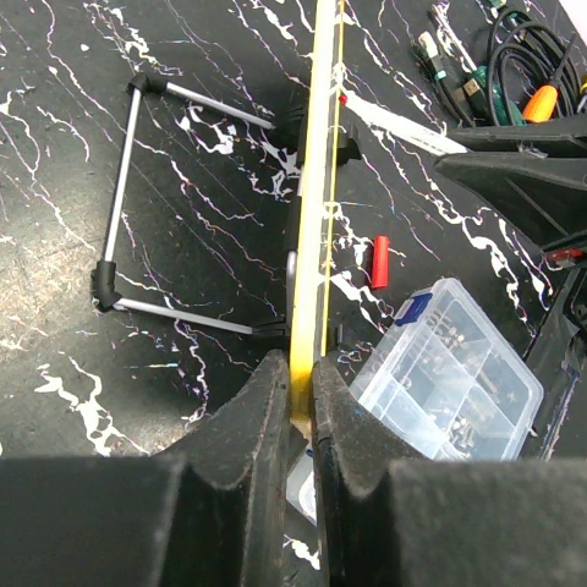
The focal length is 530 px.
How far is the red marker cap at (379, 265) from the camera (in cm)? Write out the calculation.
Real size ≈ 4.3 cm
Edge pixels: (379, 235), (379, 289)
Apparent size = 289 − 235 = 54 px
Distance from the camera = focal length × real size ÷ apparent size = 530 × 4.3 ÷ 54 = 42.2 cm
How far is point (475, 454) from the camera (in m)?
0.387
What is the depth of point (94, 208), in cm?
30.9
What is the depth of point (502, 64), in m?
0.524
